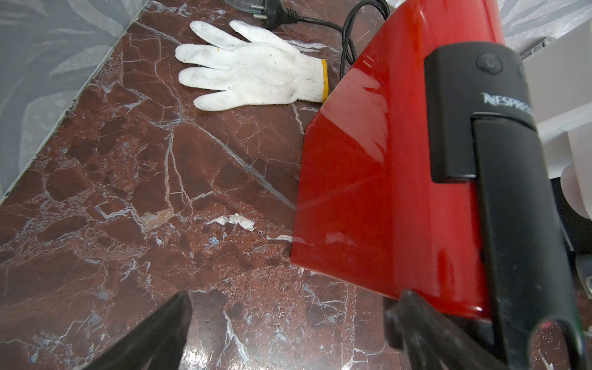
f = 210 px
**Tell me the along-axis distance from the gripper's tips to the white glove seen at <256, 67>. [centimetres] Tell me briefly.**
Approx. 27.2 centimetres.

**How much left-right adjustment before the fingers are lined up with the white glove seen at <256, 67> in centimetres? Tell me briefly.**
5.5 centimetres to the left, more or less.

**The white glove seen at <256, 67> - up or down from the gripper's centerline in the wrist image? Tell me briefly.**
Move up in the image.

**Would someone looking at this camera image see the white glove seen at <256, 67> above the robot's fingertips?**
Yes.

